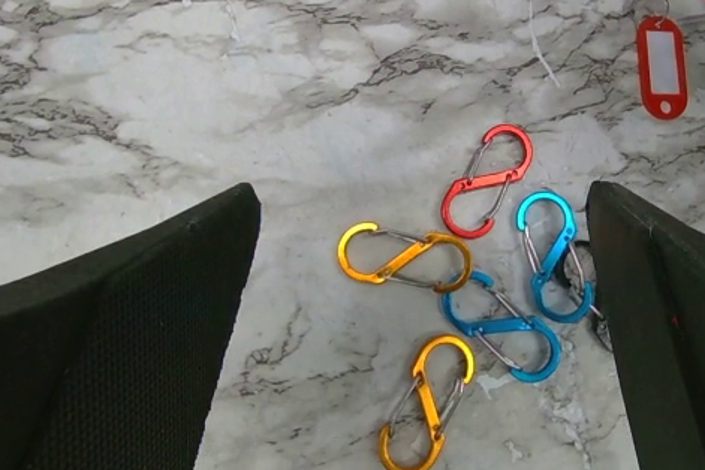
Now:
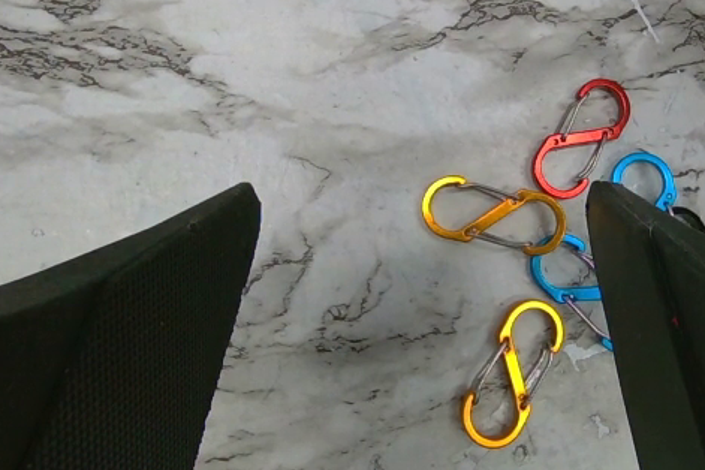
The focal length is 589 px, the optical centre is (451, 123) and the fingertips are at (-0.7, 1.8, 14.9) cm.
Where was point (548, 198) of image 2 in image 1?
[455, 239]
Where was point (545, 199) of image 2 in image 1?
[452, 240]
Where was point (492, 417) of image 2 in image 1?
[410, 448]
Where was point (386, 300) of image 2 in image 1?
[306, 342]
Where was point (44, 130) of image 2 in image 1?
out of view
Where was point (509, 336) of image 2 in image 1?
[422, 370]
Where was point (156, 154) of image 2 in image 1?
[85, 217]
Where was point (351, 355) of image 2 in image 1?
[273, 396]
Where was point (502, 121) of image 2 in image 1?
[412, 169]
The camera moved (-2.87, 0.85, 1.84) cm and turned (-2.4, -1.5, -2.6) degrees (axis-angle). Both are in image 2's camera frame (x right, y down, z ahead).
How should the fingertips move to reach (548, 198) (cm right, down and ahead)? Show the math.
Match in image 1: (455, 239)
Lens distortion: small
With the camera's turn undone = (455, 239) rotated by (2.4, 1.5, 2.6) degrees = (466, 214)
Disparity in x = 466 - 548 = -82 px
Pixels from centre = 466 - 451 = 15 px
Depth = (focal length × move right - pixels from centre × move ahead) / disparity = (589 × (-2.87) - 15 × 1.84) / (-82) = (-1690.43 - 27.6) / (-82) = -1718.03 / (-82) = 21.0 cm
Right of the camera = (x - centre x) × depth / focal length = (548 - 451) × 21.0 / 589 = 3.5 cm
Down from the camera = (y - centre y) × depth / focal length = (198 - 123) × 21.0 / 589 = 2.7 cm
Offset = (right, down, depth) - fingertips = (3.5, 2.7, 21.0) - (-0.7, 1.8, 14.9) = (4.2, 0.9, 6.1) cm
Would the fingertips close on that exact spot? no
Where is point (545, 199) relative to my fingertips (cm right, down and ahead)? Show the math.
Match in image 1: (452, 240)
Lens distortion: small
With the camera's turn undone = (452, 240) rotated by (2.4, 1.5, 2.6) degrees = (463, 215)
Disparity in x = 463 - 545 = -82 px
Pixels from centre = 463 - 451 = 12 px
Depth = (focal length × move right - pixels from centre × move ahead) / disparity = (589 × (-2.87) - 12 × 1.84) / (-82) = (-1690.43 - 22.08) / (-82) = -1712.51 / (-82) = 20.9 cm
Right of the camera = (x - centre x) × depth / focal length = (545 - 451) × 20.9 / 589 = 3.3 cm
Down from the camera = (y - centre y) × depth / focal length = (199 - 123) × 20.9 / 589 = 2.7 cm
Offset = (right, down, depth) - fingertips = (3.3, 2.7, 20.9) - (-0.7, 1.8, 14.9) = (4.0, 0.9, 6.0) cm
Would the fingertips close on that exact spot? no
